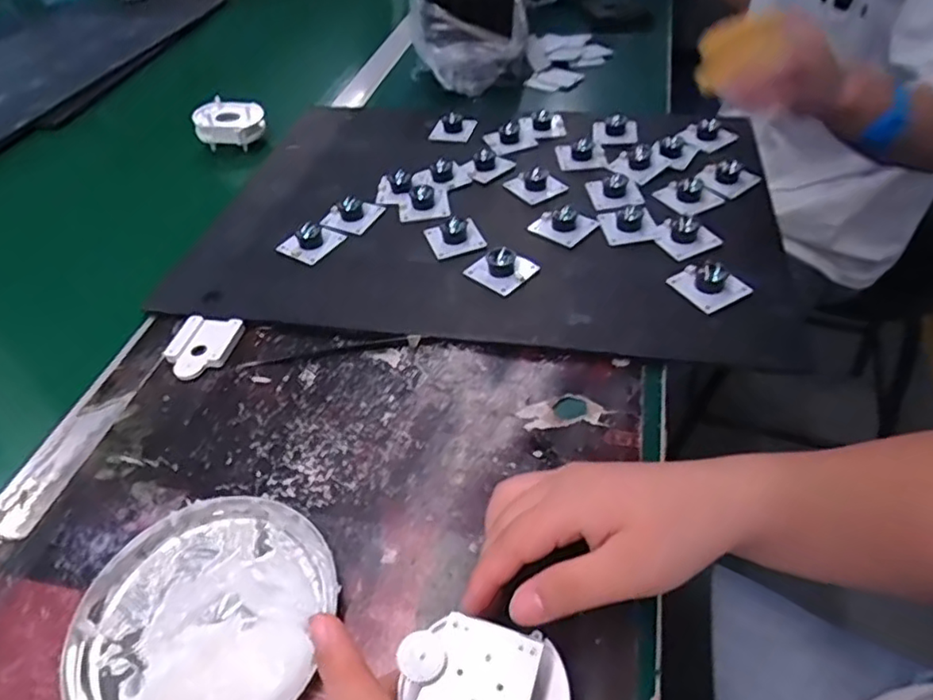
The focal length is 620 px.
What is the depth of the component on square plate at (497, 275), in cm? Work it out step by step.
Opposite edges: (463, 274), (539, 267)
True size ≈ 5.9 cm
Size in the image = √((539 − 463)² + (274 − 267)²) = 76 px
Depth = focal length × true size ÷ size in the image = 620 × 5.9 ÷ 76 = 48.1 cm
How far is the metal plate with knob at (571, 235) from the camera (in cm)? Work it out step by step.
Opposite edges: (527, 229), (598, 225)
True size ≈ 6.0 cm
Size in the image = √((598 − 527)² + (229 − 225)²) = 71 px
Depth = focal length × true size ÷ size in the image = 620 × 6.0 ÷ 71 = 52.4 cm
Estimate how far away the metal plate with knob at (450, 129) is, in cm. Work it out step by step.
Opposite edges: (433, 127), (475, 127)
True size ≈ 4.5 cm
Size in the image = 475 − 433 = 42 px
Depth = focal length × true size ÷ size in the image = 620 × 4.5 ÷ 42 = 66.4 cm
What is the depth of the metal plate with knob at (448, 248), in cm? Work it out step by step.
Opposite edges: (429, 246), (480, 232)
True size ≈ 4.4 cm
Size in the image = √((480 − 429)² + (246 − 232)²) = 53 px
Depth = focal length × true size ÷ size in the image = 620 × 4.4 ÷ 53 = 51.5 cm
